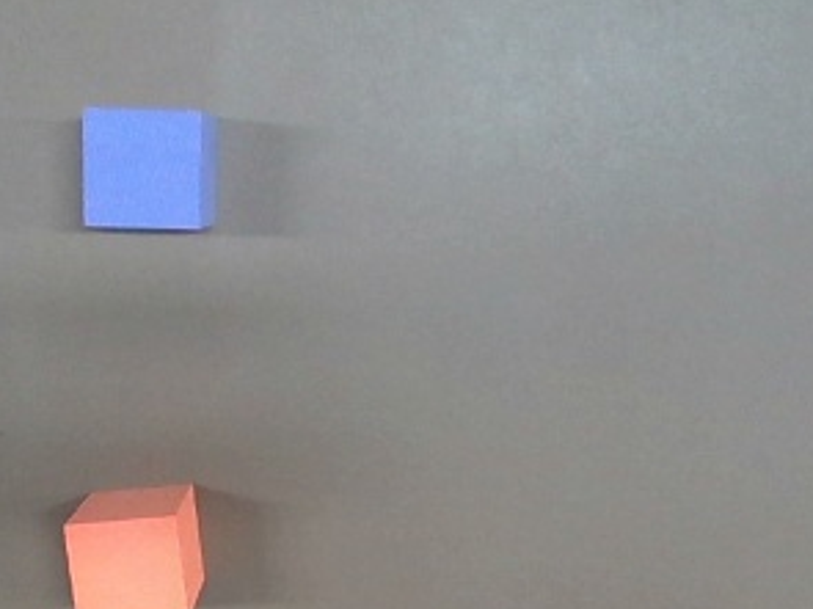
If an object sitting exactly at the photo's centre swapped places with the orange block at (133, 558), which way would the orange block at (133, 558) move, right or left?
right

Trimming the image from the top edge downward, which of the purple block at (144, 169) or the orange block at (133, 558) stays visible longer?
the orange block

